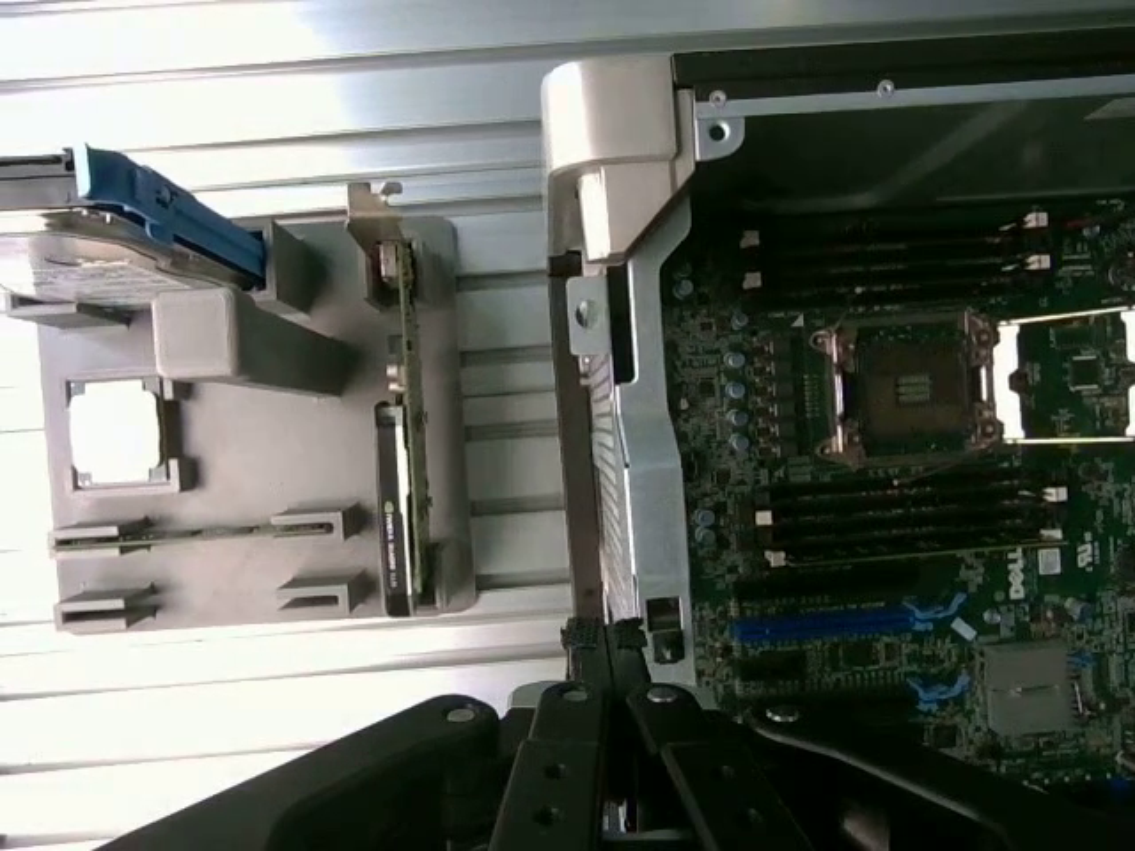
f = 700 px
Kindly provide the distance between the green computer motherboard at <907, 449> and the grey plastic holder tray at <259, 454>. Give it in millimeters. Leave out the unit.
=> 333
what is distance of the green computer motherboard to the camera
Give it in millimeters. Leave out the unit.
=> 353
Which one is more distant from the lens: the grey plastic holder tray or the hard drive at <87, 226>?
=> grey plastic holder tray
